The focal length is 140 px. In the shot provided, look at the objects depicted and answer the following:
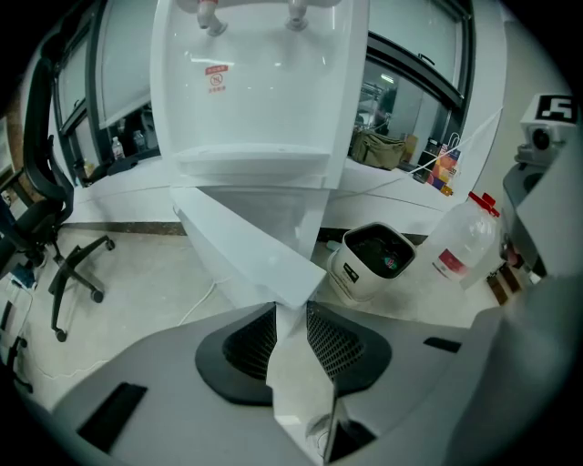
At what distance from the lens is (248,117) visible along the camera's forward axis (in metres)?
0.163

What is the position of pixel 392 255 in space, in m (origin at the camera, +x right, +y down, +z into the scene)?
(0.390, 0.083, 0.452)

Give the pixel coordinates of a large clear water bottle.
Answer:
(465, 241)

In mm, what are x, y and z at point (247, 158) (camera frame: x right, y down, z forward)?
(-53, -94, 155)

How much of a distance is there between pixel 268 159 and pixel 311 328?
0.612 ft

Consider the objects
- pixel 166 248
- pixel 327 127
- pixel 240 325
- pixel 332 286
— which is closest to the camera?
pixel 240 325

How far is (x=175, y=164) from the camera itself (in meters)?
0.170

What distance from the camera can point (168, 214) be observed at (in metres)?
0.555

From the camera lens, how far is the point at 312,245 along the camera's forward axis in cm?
37.7

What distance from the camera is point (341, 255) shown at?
412 mm

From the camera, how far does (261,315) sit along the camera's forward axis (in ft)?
0.278

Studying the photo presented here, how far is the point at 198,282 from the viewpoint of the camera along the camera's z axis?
470 millimetres

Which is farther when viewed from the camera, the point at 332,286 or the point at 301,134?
the point at 332,286

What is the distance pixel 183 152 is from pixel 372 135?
2.187 ft

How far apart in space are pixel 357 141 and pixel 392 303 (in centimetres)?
72.9

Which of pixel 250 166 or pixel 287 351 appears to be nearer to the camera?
pixel 250 166

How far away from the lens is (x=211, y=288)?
0.458 metres

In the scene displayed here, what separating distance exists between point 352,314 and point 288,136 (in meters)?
0.234

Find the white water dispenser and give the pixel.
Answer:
[264, 82]
